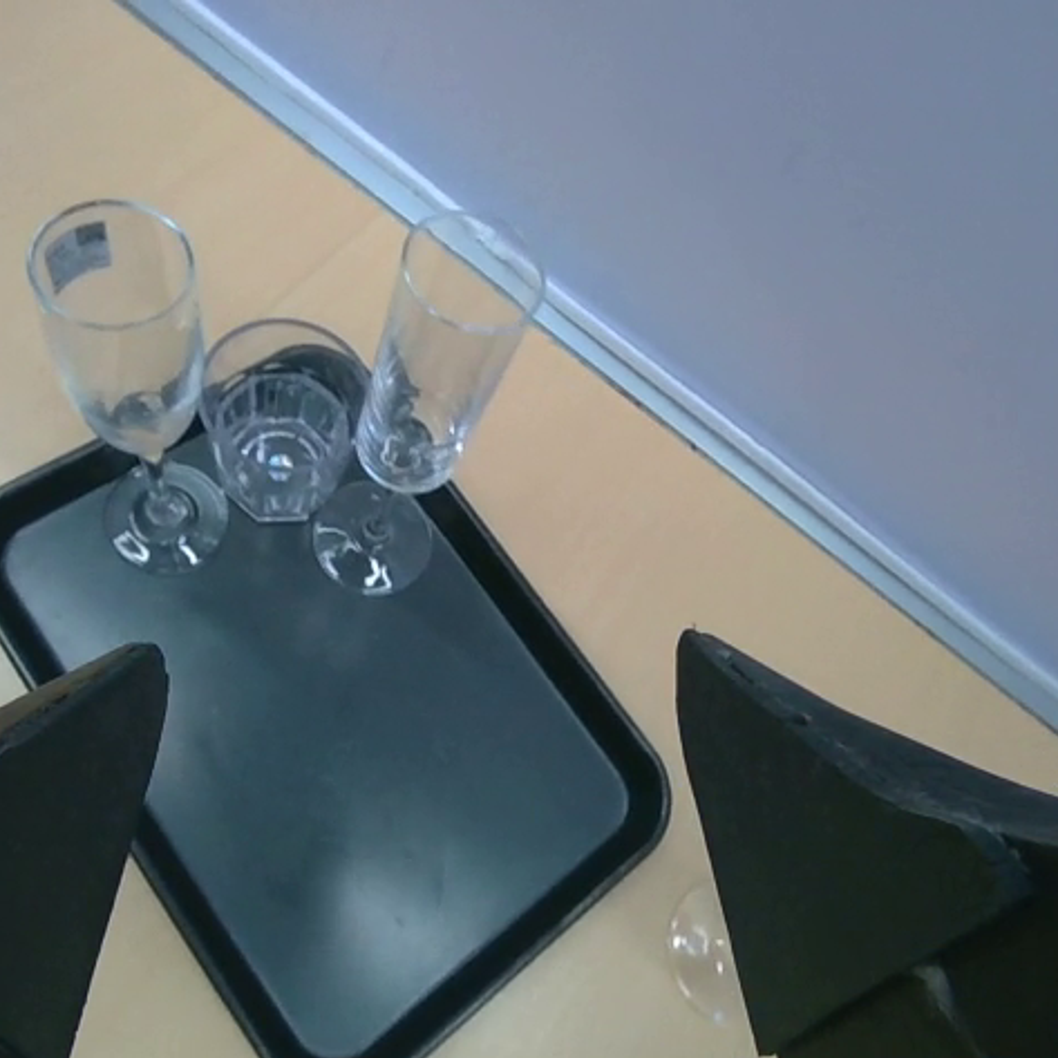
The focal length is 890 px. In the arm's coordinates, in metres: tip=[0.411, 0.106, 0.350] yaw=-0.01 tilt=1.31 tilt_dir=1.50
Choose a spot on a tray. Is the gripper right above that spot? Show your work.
Tray: pixel (403, 830)
Going straight down, the gripper lands at: (296, 848)
Gap right in the picture ≈ 0.054 m
Gap up in the picture ≈ 0.010 m
Picture right, in the arm's axes = (cos(yaw), sin(yaw)) = (cos(-0.01), sin(-0.01)) = (1.000, -0.010)
Picture up, in the arm's axes = (-sin(yaw), cos(yaw)) = (0.010, 1.000)
Move = gap right × picture right + gap up × picture up = 0.054 × (1.000, -0.010) + 0.010 × (0.010, 1.000) = (0.054, 0.009) m
New position = tip + move = (0.411, 0.106) + (0.054, 0.009) = (0.465, 0.115) m
Distance to move = √(0.054² + 0.009²) = 0.055 m
Lined up (within 0.02 m)? 0.055 ≥ 0.02, so no
